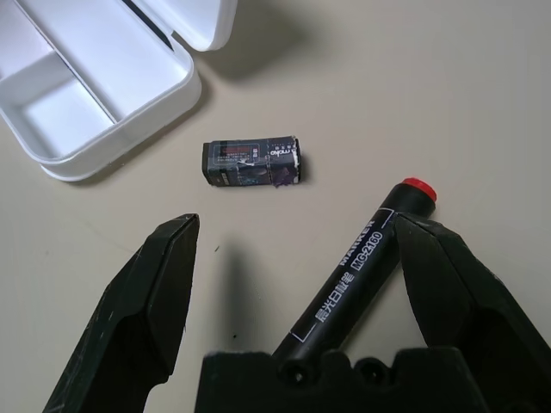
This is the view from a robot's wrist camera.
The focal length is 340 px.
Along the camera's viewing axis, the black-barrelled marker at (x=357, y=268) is 13 centimeters out.
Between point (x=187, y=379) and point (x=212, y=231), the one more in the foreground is point (x=187, y=379).
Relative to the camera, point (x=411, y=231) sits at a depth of 11 centimeters.
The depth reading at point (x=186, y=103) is 17 centimeters.
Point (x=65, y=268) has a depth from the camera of 14 centimeters.
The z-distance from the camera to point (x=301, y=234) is 14 centimeters.
